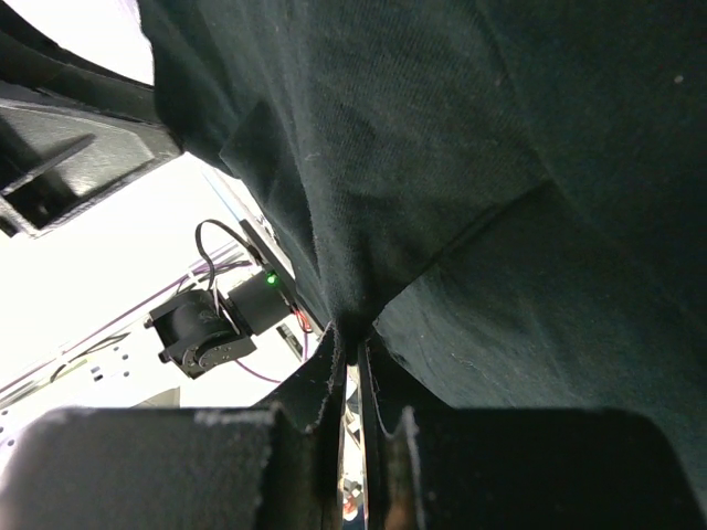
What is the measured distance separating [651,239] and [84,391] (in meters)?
0.498

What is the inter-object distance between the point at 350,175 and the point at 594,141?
68 millimetres

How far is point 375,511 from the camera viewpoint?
0.217ft

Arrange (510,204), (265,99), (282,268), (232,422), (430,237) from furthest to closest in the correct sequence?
1. (282,268)
2. (265,99)
3. (430,237)
4. (510,204)
5. (232,422)

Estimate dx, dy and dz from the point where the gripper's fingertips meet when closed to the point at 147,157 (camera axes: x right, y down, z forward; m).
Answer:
(-0.092, -0.070, 0.042)

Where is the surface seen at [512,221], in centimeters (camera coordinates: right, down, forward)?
(3.5, -1.1, 9.7)

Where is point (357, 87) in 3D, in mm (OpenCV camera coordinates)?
(0, -44, 104)

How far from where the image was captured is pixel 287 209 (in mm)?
202

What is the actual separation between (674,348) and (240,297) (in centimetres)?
44.8

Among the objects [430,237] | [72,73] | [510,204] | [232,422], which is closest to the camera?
[232,422]

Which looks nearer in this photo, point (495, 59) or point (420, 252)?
point (495, 59)

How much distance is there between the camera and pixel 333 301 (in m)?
0.142

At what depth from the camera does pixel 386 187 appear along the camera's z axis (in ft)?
0.387

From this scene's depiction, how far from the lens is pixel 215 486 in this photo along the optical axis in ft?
0.100

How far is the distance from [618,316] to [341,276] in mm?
76

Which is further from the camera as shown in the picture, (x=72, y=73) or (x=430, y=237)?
(x=72, y=73)

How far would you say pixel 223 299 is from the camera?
494mm

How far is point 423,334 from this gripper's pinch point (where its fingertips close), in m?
0.052

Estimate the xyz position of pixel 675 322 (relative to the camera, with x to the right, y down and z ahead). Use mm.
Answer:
(55, 9, 74)

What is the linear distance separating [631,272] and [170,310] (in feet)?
1.505

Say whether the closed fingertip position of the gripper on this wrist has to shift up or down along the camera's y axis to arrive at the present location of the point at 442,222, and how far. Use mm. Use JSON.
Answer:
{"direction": "up", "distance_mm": 32}

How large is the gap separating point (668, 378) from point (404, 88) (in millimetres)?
79

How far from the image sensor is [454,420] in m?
0.033

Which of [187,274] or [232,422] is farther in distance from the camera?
[187,274]

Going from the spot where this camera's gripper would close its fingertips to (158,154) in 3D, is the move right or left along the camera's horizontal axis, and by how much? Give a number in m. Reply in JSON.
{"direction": "left", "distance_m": 0.087}

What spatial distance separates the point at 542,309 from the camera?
0.350 feet

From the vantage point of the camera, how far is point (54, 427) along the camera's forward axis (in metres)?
0.034
